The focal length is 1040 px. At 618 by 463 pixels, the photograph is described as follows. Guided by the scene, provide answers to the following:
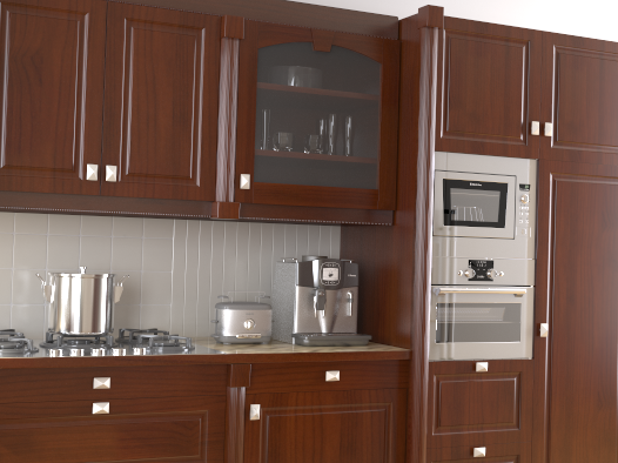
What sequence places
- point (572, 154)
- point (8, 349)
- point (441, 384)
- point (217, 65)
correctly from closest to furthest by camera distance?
1. point (8, 349)
2. point (217, 65)
3. point (441, 384)
4. point (572, 154)

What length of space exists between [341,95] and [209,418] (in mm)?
1229

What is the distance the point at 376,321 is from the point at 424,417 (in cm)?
45

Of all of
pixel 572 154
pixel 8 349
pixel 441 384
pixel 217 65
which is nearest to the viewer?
pixel 8 349

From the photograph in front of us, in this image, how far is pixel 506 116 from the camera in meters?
3.89

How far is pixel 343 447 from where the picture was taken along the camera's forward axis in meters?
3.59

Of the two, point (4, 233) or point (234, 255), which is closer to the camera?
point (4, 233)

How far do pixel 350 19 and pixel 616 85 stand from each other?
1150 millimetres

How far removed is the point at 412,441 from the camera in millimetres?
3644

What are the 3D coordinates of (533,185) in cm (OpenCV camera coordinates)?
(86, -18, 395)

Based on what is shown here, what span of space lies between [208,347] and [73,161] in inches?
30.7

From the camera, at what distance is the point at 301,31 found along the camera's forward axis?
3.66 metres

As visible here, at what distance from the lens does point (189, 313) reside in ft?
13.0

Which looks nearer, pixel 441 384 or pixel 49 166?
pixel 49 166

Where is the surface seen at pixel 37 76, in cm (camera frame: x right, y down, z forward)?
(-85, -48, 327)

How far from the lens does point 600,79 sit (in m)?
4.08

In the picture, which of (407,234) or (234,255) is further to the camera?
(234,255)

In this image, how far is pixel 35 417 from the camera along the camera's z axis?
124 inches

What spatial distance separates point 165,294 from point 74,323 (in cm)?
57

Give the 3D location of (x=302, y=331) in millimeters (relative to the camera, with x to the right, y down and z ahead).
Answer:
(-23, 364, 3769)

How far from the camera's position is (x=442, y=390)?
3765 millimetres

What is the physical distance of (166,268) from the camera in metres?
3.93

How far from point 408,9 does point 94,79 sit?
5.17 ft
